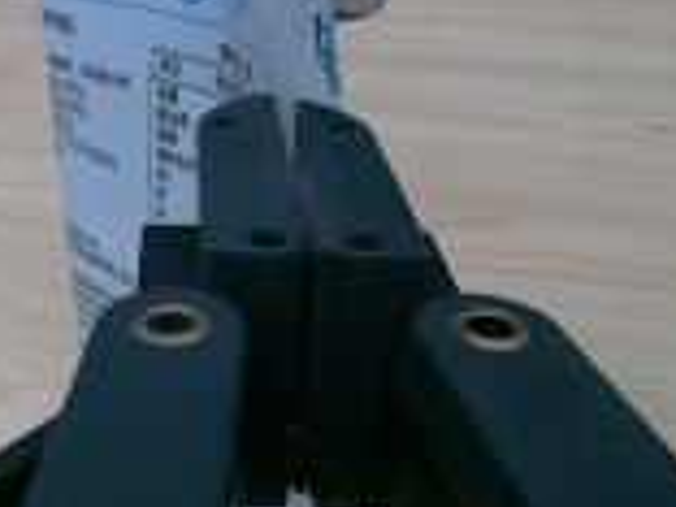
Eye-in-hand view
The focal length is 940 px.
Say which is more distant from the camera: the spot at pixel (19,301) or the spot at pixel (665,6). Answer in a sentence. Ranking the spot at pixel (19,301) and the spot at pixel (665,6) by depth, the farther comes out as the spot at pixel (665,6).
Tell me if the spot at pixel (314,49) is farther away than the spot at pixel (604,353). no
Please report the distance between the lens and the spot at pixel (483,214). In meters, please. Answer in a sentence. The range from the camera to the spot at pixel (483,214) is 0.291 m.
